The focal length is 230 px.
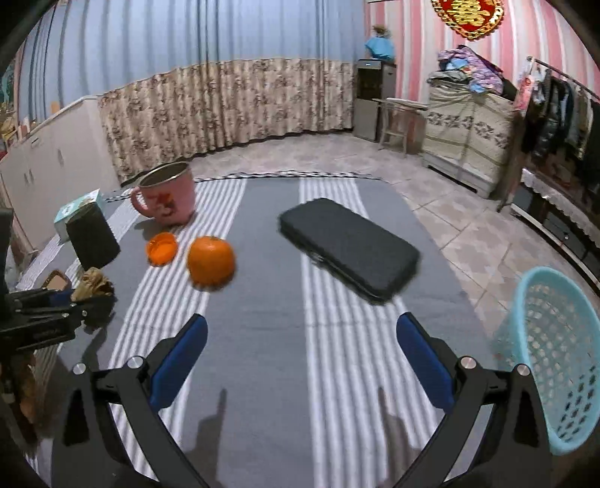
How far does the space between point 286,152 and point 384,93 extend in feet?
4.464

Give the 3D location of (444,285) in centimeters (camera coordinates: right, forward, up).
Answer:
(14.6, 20.0, -4.0)

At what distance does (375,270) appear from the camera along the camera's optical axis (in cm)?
19.8

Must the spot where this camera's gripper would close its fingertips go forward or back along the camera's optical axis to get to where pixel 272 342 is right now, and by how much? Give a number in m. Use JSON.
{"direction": "forward", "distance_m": 0.034}

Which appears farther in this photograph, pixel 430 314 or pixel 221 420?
pixel 430 314

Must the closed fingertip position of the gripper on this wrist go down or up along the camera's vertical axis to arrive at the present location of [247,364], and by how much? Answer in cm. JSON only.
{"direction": "down", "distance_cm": 4.9}

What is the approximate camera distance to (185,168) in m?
0.260

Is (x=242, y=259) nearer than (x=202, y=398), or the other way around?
(x=202, y=398)

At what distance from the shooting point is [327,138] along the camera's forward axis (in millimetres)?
2421

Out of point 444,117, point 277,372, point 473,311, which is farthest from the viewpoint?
point 444,117

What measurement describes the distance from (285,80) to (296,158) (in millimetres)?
1050

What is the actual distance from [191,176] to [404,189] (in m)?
1.475

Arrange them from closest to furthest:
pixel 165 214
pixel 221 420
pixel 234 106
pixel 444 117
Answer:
1. pixel 221 420
2. pixel 165 214
3. pixel 444 117
4. pixel 234 106

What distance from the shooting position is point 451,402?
4.9 cm

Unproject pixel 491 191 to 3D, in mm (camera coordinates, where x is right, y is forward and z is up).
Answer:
(1577, 1377, 453)

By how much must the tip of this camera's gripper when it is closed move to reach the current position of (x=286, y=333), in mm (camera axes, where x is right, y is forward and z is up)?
(-12, 40, -30)

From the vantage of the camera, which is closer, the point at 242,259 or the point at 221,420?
the point at 221,420

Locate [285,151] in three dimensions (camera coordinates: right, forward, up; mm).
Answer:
(-135, 2023, 876)

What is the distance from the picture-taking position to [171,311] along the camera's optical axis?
0.180 m

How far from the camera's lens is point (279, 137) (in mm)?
2467

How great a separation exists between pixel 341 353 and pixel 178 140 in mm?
2329

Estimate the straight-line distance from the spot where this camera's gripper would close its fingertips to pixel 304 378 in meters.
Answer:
0.055

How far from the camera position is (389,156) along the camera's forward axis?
1987 millimetres

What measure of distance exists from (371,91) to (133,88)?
247.8cm

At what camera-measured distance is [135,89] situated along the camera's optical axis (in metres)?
1.278

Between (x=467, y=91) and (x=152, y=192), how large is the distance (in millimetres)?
2044

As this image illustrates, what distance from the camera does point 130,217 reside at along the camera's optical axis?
1.009 feet
